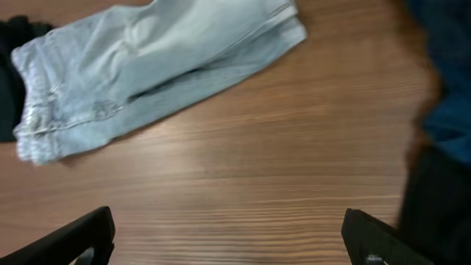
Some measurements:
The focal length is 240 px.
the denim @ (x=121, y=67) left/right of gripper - left
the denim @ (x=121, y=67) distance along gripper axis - 0.34 m
